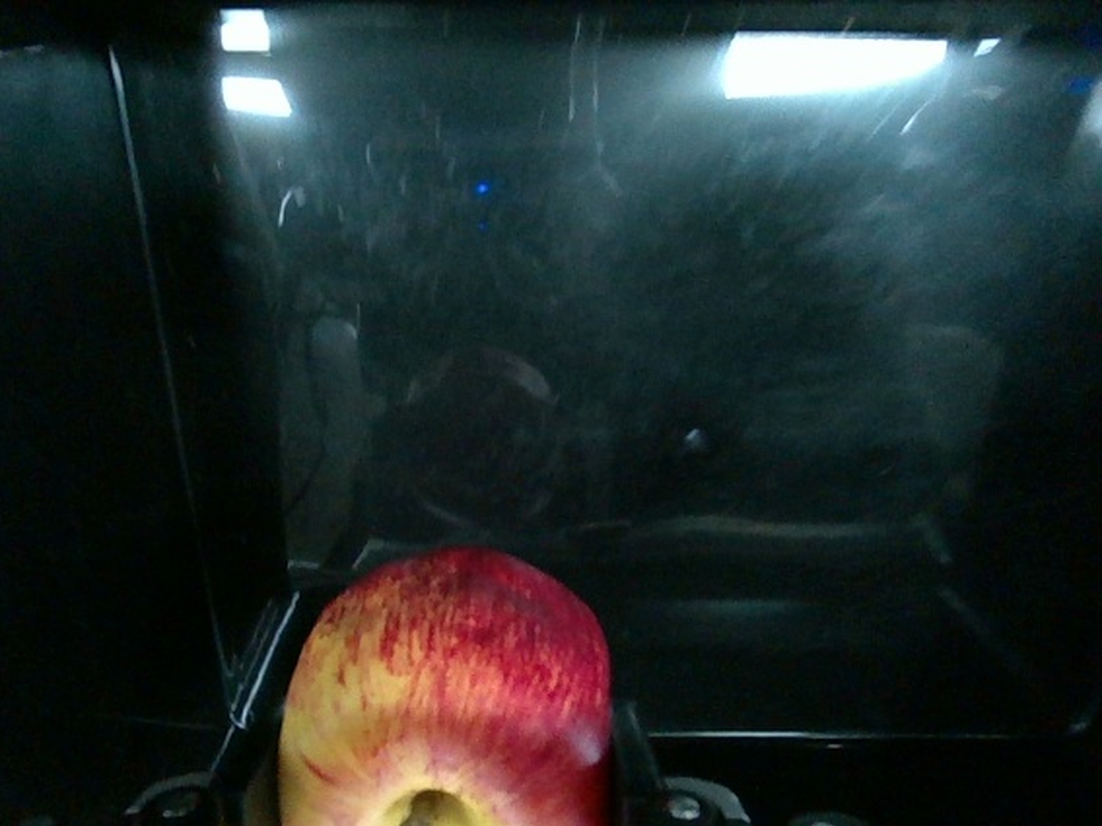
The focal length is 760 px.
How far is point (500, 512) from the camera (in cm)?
22.9
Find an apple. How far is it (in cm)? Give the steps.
Location: (447, 768)
Edges: (280, 740), (609, 740)
Apparent span = 609 − 280 = 329 px
True span ≈ 5.8 cm
Depth = focal length × true span / apparent span = 760 × 5.8 / 329 = 13.4 cm
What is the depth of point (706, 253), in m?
0.197
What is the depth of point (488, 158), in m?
0.189
